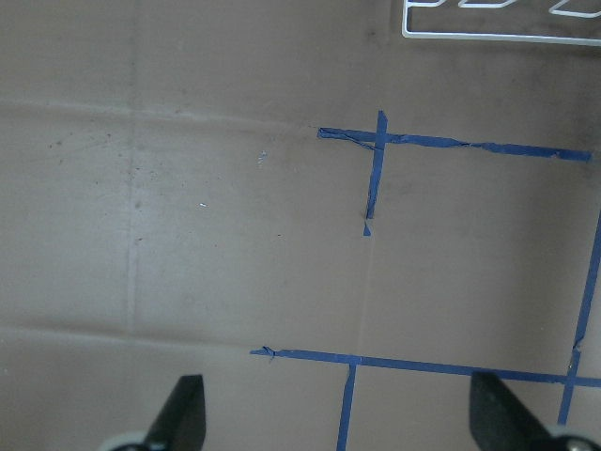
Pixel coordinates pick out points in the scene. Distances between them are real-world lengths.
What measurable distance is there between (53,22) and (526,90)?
0.476 metres

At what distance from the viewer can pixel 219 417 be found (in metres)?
0.496

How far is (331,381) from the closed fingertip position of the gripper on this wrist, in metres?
0.345

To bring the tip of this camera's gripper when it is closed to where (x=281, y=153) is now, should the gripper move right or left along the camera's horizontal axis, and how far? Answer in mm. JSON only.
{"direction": "left", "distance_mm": 34}

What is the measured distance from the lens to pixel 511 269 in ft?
1.511

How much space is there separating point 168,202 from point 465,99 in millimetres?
320

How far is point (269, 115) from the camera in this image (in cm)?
44.2

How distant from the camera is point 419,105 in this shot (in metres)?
0.437

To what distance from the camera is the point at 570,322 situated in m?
0.468

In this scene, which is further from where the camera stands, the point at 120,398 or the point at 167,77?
the point at 120,398

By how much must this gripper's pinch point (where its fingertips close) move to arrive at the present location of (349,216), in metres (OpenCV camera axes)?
(0.038, -0.067, 0.296)

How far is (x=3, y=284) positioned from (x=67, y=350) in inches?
3.96

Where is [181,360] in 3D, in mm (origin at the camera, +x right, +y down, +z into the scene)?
(-134, 150, 486)

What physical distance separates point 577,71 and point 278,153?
30.7 cm

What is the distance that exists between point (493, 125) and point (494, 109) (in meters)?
0.016

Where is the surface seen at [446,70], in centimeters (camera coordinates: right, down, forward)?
(14.2, -15.3, 43.1)

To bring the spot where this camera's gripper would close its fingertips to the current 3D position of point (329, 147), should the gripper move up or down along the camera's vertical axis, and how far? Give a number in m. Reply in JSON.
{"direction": "up", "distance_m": 0.137}

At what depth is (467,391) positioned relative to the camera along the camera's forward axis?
48.3 cm

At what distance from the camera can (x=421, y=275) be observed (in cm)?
46.4

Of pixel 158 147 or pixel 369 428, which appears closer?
pixel 158 147

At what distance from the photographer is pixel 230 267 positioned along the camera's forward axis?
0.468m

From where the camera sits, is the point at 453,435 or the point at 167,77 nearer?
the point at 167,77

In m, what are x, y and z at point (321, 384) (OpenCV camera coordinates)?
(0.021, 0.177, 0.486)

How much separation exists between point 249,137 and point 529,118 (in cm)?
28.2

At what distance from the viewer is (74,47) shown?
0.436 meters
